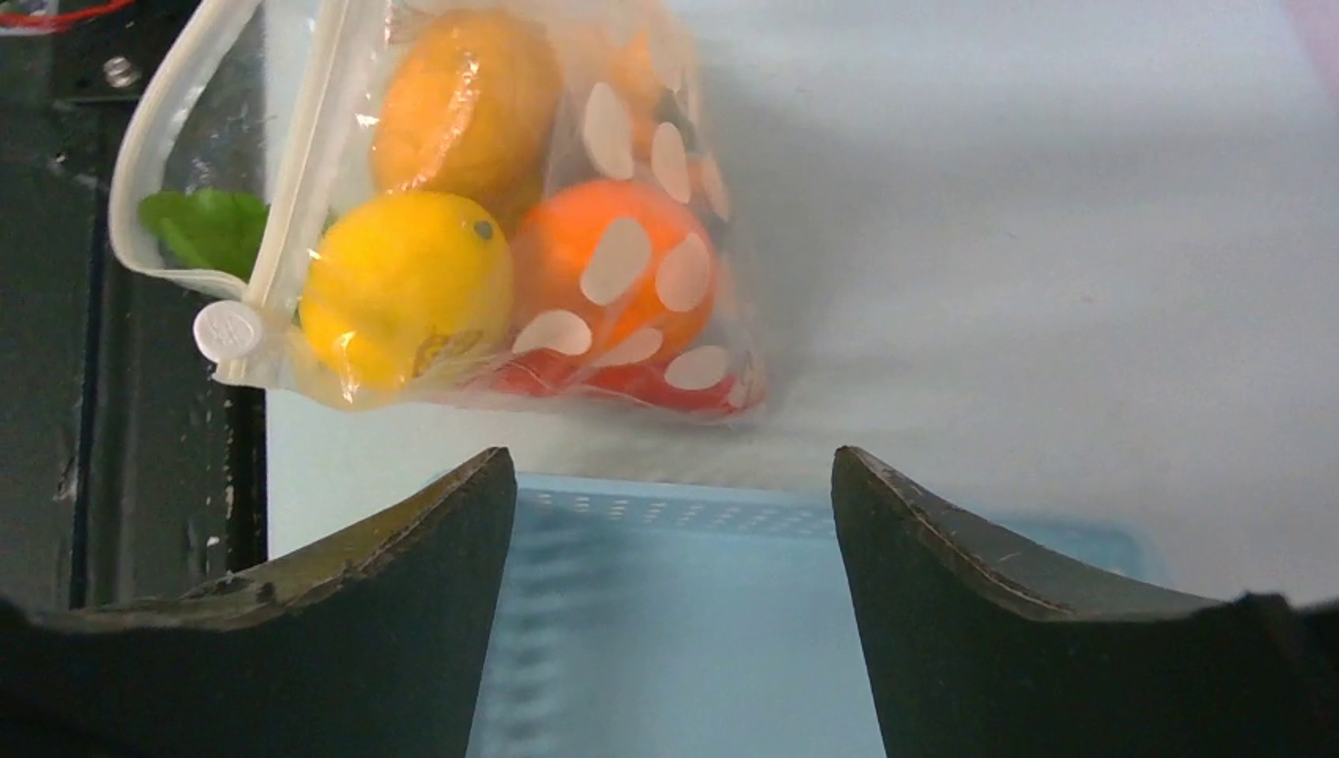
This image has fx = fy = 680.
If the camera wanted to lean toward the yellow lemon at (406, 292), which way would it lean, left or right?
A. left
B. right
A
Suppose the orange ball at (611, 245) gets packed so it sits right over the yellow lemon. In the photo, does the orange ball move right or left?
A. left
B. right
A
